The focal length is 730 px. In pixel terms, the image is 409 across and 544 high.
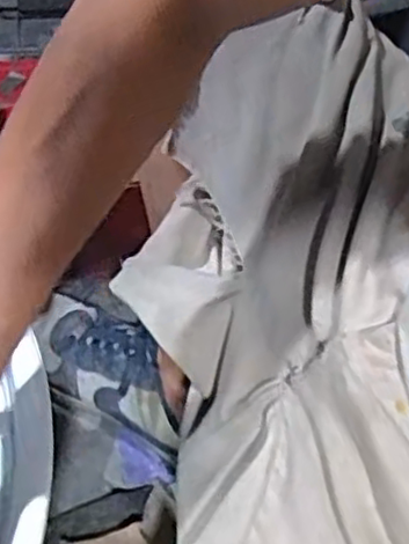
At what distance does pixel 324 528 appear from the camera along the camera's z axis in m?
0.389

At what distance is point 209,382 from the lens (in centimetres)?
50.4

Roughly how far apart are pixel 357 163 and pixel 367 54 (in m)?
0.081

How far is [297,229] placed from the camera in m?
0.462

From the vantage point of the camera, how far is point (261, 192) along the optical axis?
493 mm

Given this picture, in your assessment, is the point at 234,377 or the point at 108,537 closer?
the point at 234,377

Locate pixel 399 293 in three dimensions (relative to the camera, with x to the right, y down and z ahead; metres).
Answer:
(0.093, 0.008, 0.384)

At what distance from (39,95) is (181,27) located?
76 millimetres

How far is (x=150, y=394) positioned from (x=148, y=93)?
351 millimetres

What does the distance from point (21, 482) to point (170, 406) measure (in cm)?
21.6

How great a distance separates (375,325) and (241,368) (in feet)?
0.326

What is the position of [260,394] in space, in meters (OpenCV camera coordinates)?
(0.029, 0.065, 0.443)

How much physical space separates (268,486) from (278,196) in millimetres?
169

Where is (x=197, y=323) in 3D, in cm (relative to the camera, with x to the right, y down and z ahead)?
(-0.6, 3.2, 50.0)

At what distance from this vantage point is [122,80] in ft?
1.062

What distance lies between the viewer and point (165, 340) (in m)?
0.508

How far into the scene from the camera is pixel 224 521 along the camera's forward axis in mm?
413

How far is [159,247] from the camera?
0.569 meters

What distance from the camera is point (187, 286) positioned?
0.522 meters
